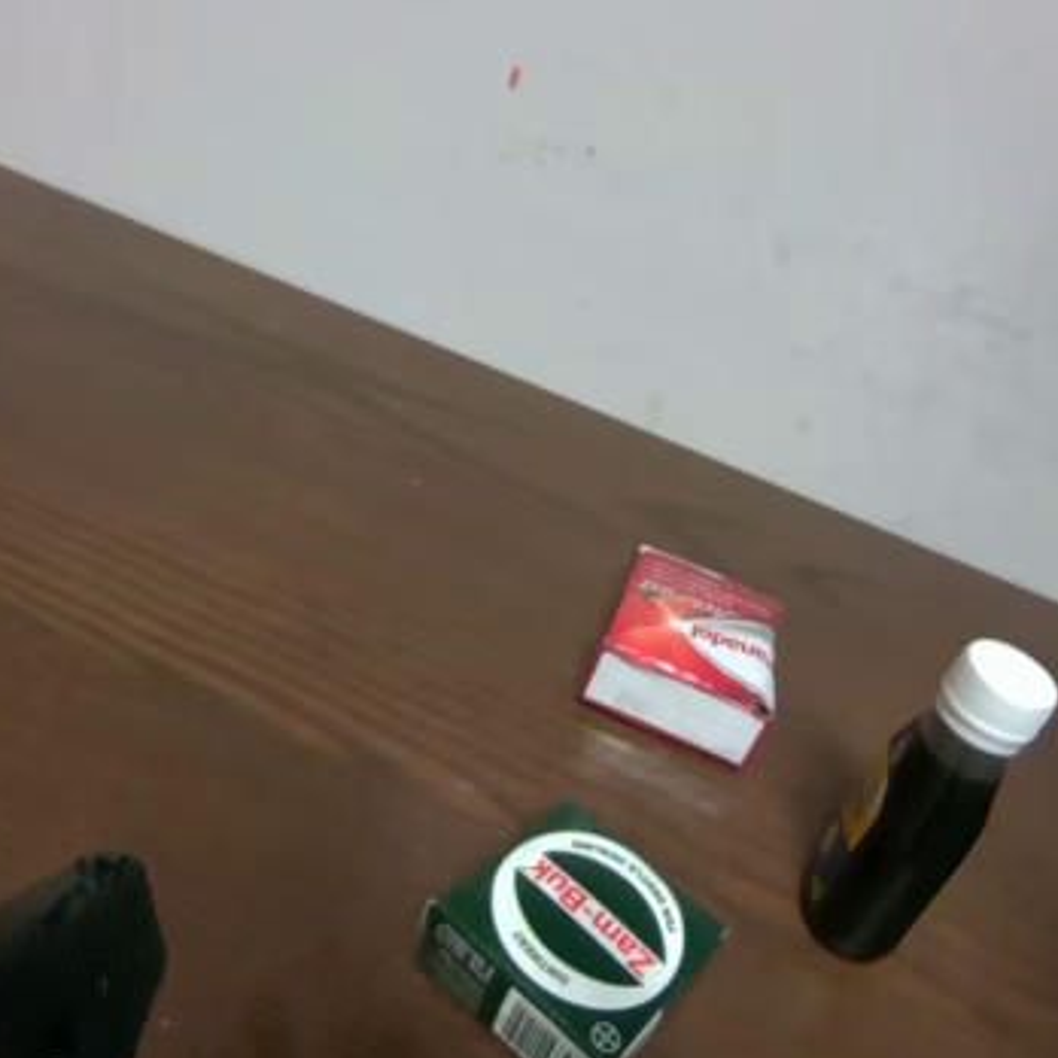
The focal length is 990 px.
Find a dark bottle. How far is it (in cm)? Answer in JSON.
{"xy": [904, 834], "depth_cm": 29.7}
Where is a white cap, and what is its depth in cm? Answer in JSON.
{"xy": [998, 688], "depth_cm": 27.7}
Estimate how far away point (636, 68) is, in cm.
51.4
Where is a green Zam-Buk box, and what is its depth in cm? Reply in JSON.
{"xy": [567, 943], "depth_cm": 25.7}
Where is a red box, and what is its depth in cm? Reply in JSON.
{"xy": [679, 673], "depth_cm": 36.6}
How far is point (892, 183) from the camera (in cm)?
51.3
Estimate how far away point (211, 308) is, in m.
0.560
